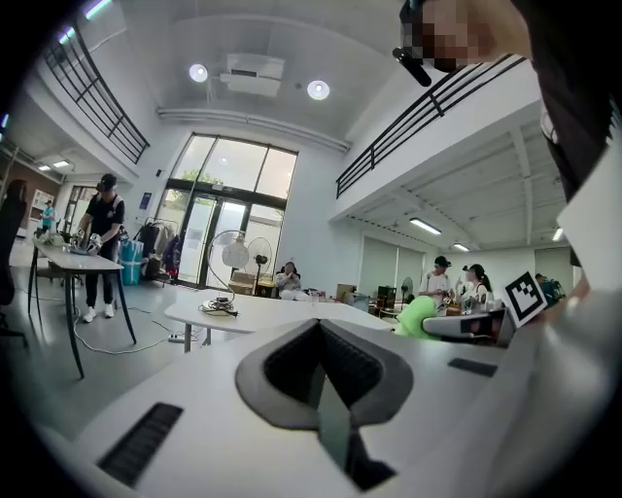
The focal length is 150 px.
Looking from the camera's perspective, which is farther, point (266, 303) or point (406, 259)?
point (406, 259)

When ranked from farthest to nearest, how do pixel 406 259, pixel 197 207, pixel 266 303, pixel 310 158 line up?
pixel 406 259 → pixel 310 158 → pixel 197 207 → pixel 266 303

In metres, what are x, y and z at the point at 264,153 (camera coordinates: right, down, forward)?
(-1.455, -2.924, 3.922)

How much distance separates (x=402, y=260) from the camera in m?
4.900

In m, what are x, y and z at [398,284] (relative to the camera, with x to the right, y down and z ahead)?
(3.075, 1.280, 4.712)

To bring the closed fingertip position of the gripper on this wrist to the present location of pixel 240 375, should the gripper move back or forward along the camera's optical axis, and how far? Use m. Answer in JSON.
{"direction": "back", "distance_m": 0.043}

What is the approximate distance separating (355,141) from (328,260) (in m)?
3.583

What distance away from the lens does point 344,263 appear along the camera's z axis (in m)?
4.035

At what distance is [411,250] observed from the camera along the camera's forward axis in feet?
16.774

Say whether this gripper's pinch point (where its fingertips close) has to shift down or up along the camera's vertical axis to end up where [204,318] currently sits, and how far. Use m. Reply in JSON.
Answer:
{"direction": "down", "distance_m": 0.232}

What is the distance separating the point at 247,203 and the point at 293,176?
4.893 feet

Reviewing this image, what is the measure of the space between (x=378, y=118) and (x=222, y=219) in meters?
4.647

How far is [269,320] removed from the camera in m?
0.663

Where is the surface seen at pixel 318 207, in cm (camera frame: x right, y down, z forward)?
(16.1, -112.8, 394.9)

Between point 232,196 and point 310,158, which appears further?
point 310,158

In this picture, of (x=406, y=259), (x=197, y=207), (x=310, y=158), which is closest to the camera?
(x=197, y=207)

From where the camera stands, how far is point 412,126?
5.401ft

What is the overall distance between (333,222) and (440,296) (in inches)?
120.08

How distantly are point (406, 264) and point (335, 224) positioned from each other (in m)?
3.273

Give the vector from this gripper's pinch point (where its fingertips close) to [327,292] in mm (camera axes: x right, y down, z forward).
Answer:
(380, 1111, 3691)

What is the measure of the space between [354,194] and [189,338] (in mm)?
3167

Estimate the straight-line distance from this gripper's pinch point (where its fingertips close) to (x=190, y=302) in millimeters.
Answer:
816

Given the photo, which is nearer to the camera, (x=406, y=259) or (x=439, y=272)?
(x=439, y=272)

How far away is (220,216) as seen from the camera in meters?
3.382

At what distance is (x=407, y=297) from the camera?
4.311m

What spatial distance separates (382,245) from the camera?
4.611 meters

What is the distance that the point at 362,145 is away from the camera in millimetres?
3223
